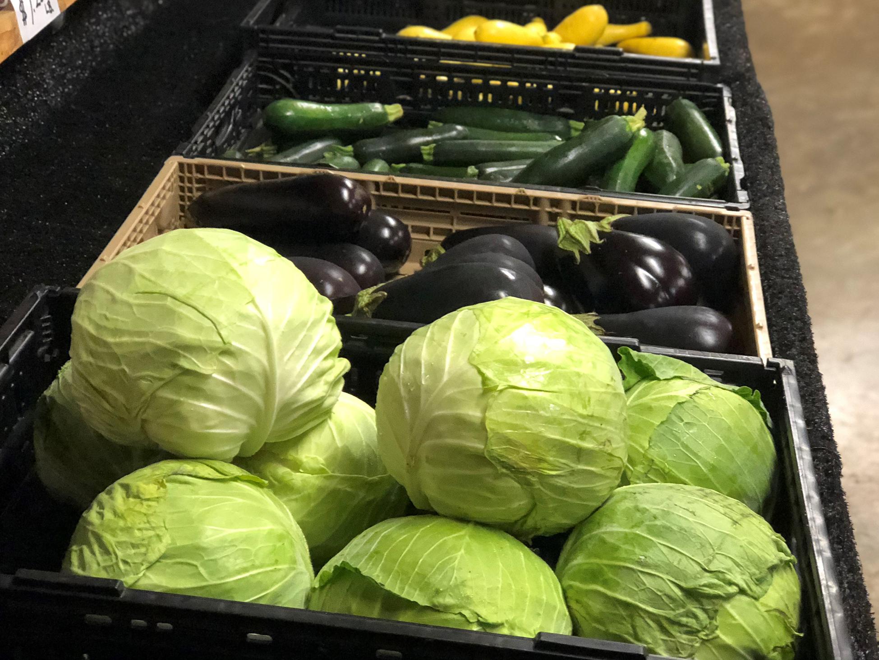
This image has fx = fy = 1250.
Let me check the distance from the green zucchini seen at <509, 119> to the green cabbage head seen at <202, 347>. [centimetres] No need to be exact. Spell it out.
seventy-four centimetres
What is the distance between the camera and the green cabbage head seen at <202, 347> in centimetres? No need to be exact. Spell it out.
eighty-four centimetres
Longest visible extent of the vegetable display bin seen at <441, 219> in centimetres? No need to be exact. Spell it out.
sixty-one centimetres
How long is the black plastic crate seen at <462, 91> at its longest point in centimetres? No need to be exact. Spell it out.
sixty-two centimetres
